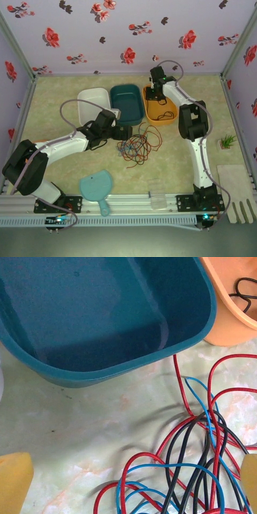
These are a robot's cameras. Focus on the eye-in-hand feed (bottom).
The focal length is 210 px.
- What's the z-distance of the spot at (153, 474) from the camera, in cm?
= 18.5
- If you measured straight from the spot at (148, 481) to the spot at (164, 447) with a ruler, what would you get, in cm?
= 3.2
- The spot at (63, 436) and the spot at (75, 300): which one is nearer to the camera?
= spot at (63, 436)
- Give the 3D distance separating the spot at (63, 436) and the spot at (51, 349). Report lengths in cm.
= 7.5
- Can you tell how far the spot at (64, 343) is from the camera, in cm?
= 18.8
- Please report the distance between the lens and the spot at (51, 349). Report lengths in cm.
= 18.3
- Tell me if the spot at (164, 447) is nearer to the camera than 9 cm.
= no
